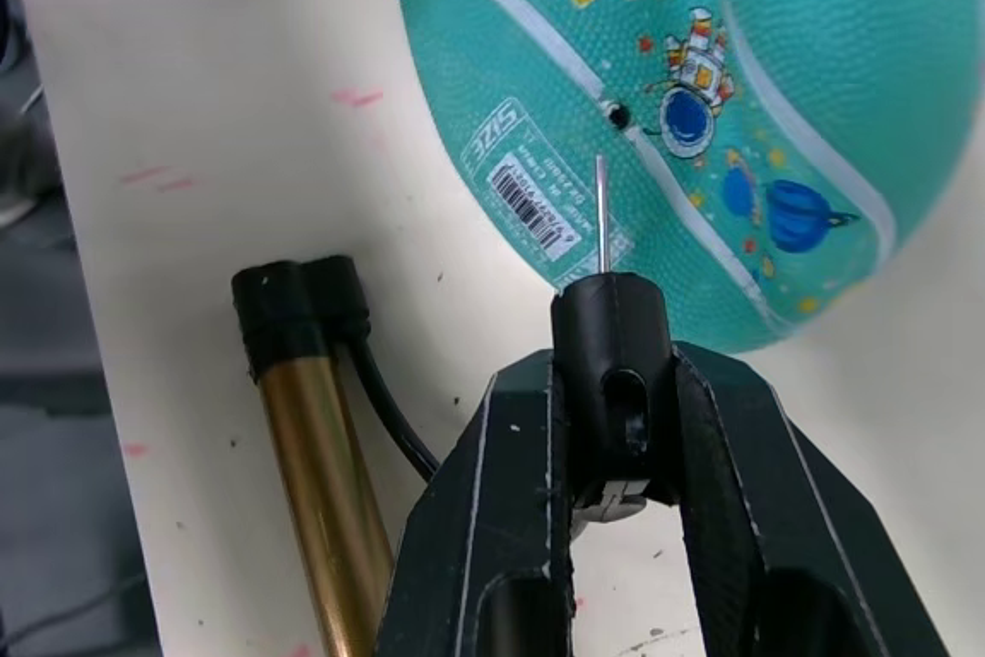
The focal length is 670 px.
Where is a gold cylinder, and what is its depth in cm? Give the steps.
Location: (329, 488)
Endpoints: (302, 552), (384, 532)
Size in pixels = sqrt((384 - 302)^2 + (552 - 532)^2) = 84 px
Actual size: about 2.6 cm
Distance = focal length * actual size / size in pixels = 670 * 2.6 / 84 = 20.7 cm
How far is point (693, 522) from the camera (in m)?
0.082
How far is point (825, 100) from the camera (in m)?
0.146
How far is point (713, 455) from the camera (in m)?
0.074
